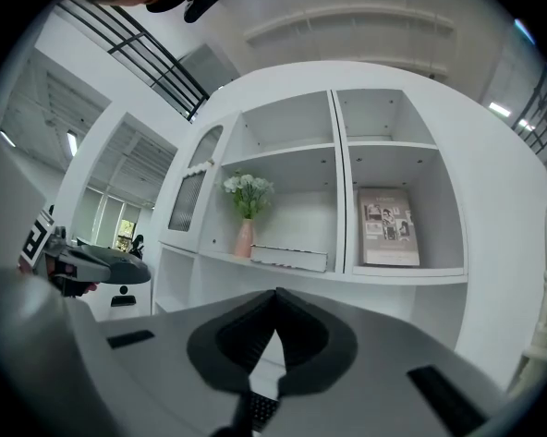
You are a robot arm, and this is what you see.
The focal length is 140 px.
Of the spot at pixel (x=377, y=121) and the book seen at (x=290, y=257), the one sitting further away is the spot at pixel (x=377, y=121).
The spot at pixel (x=360, y=259) is at a depth of 36.2 centimetres.
The camera is separated from the spot at pixel (x=311, y=255) by 25.8 centimetres.
The range from the camera to the spot at pixel (x=237, y=142) is 55.2 centimetres.
The range from the camera to the spot at pixel (x=217, y=117) is 118.3 centimetres.
